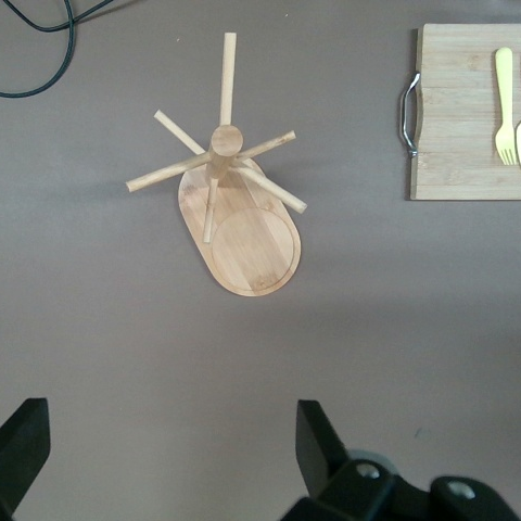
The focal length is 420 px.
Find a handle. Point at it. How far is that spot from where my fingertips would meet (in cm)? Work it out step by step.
Where the fingertips would meet: pixel (172, 424), depth ≈ 16.4 cm
Handle: pixel (503, 56), depth ≈ 57.3 cm
Forward = object depth − fingertip depth = 57.3 − 16.4 = 40.9 cm
Right of the fingertips ≈ 42.7 cm
Down from the fingertips ≈ -34.8 cm
Distance = √(forward² + right² + down²) = √(40.9² + 42.7² + (-34.8)²) = 68.6 cm
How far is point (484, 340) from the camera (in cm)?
63.8
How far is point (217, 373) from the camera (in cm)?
63.7
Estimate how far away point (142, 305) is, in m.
0.625
